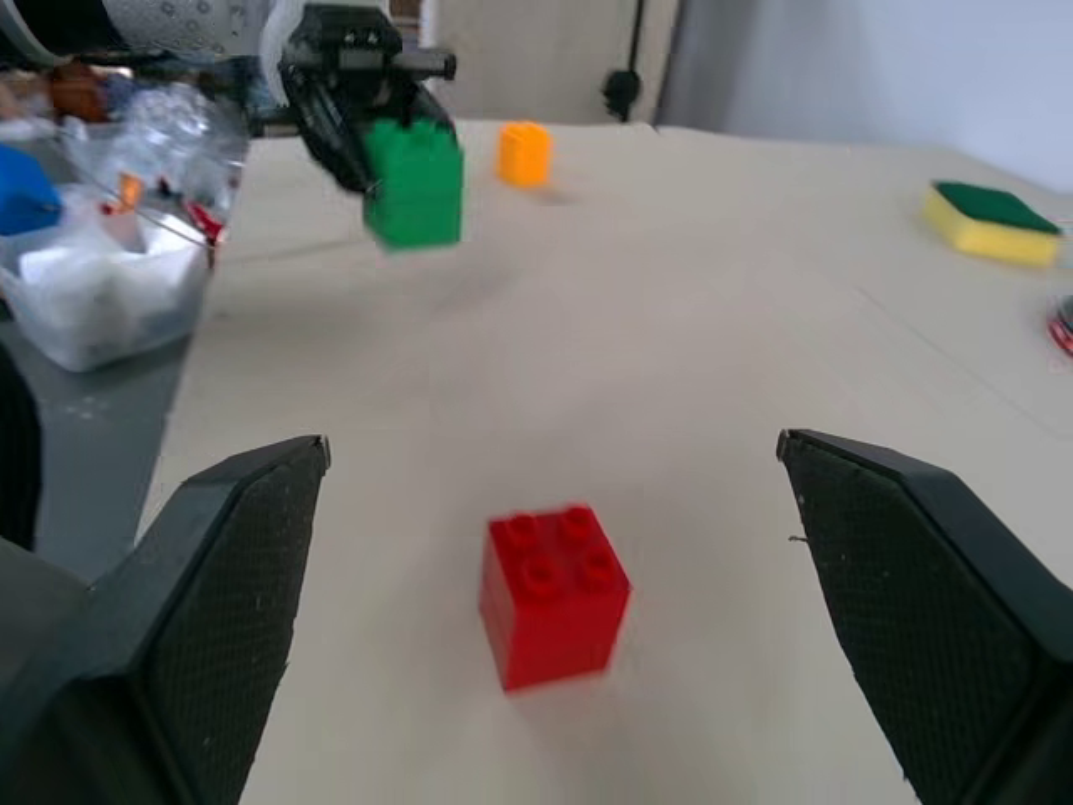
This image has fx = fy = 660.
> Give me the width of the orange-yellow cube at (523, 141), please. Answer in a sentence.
The real width of the orange-yellow cube at (523, 141) is roughly 4.2 cm.
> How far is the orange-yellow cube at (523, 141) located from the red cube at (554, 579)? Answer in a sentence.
The direct distance between the orange-yellow cube at (523, 141) and the red cube at (554, 579) works out to 42.5 cm.
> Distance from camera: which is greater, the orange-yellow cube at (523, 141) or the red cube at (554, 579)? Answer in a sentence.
Ranking the orange-yellow cube at (523, 141) and the red cube at (554, 579) by depth, the farther comes out as the orange-yellow cube.
